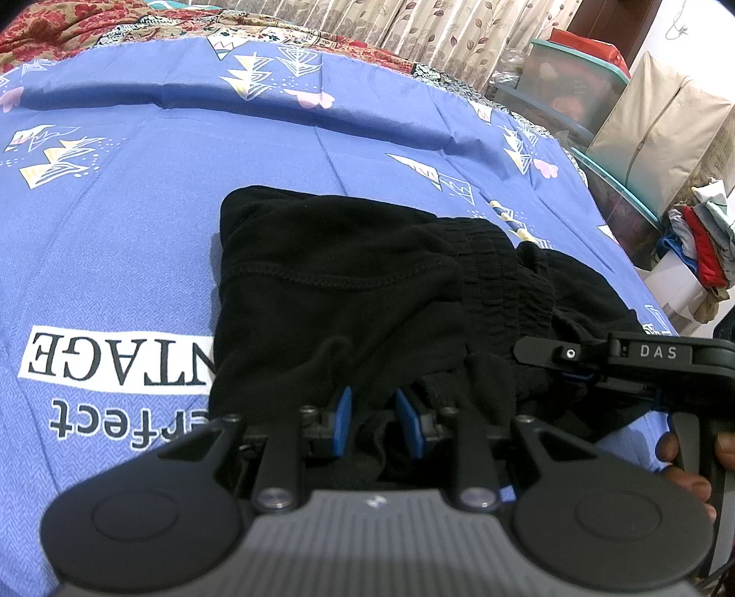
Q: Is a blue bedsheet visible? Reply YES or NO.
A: YES
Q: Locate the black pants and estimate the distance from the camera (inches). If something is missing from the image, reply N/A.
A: <340, 294>, 6.3 inches
